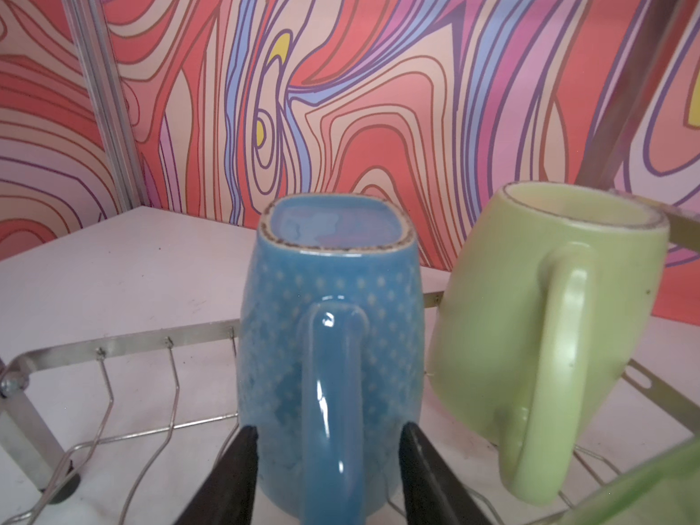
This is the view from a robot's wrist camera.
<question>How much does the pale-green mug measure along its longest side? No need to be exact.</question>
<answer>0.12m.</answer>
